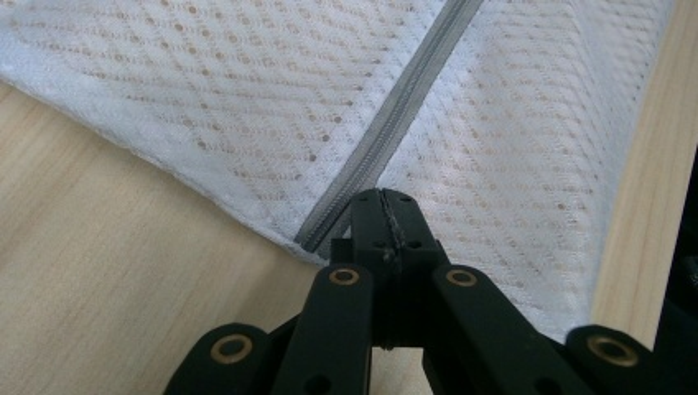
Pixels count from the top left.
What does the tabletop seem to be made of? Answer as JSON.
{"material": "wood"}

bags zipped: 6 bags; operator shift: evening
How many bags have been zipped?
6 bags have been zipped.

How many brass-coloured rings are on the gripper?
Four brass-coloured rings

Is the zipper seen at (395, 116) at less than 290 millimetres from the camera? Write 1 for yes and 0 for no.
1

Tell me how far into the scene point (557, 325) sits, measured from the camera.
The camera is 119 millimetres from point (557, 325).

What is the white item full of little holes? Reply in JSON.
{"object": "mesh fabric bag"}

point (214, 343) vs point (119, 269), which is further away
Point (119, 269) is further.

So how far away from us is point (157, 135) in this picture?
It's roughly 109 millimetres from the lens.

